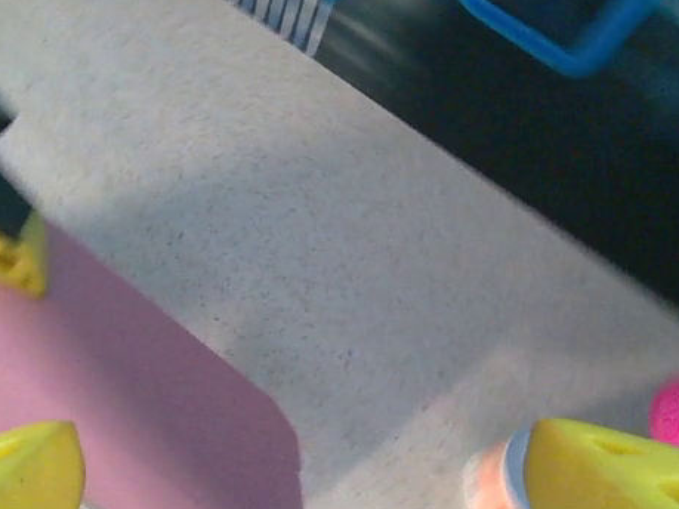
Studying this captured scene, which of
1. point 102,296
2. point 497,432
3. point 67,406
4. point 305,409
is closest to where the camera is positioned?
point 67,406

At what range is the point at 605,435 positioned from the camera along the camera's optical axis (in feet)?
0.28

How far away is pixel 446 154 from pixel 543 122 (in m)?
0.11

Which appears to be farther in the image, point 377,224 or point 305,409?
point 377,224

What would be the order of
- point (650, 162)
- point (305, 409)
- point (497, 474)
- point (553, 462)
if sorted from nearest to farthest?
point (553, 462)
point (497, 474)
point (305, 409)
point (650, 162)

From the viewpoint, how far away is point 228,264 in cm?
48.0

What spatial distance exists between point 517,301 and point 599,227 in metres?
0.12

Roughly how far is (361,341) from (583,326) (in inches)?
8.60

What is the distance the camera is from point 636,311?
0.58m

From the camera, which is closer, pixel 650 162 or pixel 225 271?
pixel 225 271

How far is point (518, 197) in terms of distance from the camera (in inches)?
23.90

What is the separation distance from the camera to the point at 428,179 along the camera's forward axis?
1.931 feet

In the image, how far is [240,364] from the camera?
441 mm

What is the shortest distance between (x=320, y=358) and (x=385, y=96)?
0.983ft

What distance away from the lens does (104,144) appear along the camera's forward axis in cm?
50.2

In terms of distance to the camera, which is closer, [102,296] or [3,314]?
[3,314]

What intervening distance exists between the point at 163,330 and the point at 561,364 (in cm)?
36.1

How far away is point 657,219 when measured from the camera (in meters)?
0.54

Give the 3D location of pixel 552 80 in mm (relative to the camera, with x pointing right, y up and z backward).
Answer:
(183, 151, -509)

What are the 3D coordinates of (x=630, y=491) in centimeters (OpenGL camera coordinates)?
(3.4, -2.8, -7.0)

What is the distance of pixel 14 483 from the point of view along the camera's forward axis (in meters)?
0.07

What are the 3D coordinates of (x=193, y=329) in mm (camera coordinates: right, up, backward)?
(-114, -58, -444)

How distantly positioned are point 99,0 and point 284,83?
21.7 cm
